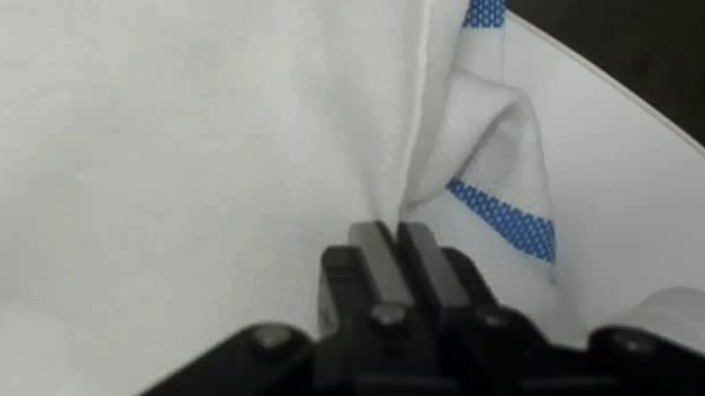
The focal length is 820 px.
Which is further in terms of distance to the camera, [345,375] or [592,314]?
[592,314]

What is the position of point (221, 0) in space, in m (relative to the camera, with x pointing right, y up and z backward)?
(-0.031, 0.046, -0.190)

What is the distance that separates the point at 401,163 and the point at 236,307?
0.167 ft

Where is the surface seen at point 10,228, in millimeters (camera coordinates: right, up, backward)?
(-82, -7, -190)

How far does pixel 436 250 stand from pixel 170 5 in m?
0.086

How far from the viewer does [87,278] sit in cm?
19.2

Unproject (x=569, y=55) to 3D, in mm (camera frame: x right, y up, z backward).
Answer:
(58, 39, -234)

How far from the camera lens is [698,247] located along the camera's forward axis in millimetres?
237

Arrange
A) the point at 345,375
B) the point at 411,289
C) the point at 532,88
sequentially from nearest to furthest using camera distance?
the point at 345,375 < the point at 411,289 < the point at 532,88

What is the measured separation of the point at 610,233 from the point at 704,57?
3.025 ft

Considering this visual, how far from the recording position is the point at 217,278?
0.630ft

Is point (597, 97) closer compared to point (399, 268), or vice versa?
point (399, 268)

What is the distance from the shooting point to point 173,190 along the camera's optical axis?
19.2 cm

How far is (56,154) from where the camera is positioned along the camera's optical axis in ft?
0.624

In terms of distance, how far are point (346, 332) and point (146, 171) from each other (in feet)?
0.261

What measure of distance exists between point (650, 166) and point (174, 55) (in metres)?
0.132

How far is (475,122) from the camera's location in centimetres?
19.9

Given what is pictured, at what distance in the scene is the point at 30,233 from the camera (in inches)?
7.51

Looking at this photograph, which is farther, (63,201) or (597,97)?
(597,97)

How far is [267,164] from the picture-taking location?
190mm

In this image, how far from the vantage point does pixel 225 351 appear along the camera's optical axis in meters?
0.117

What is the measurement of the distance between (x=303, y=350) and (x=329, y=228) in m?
0.071

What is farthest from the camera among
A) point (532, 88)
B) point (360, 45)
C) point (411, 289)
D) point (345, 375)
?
point (532, 88)
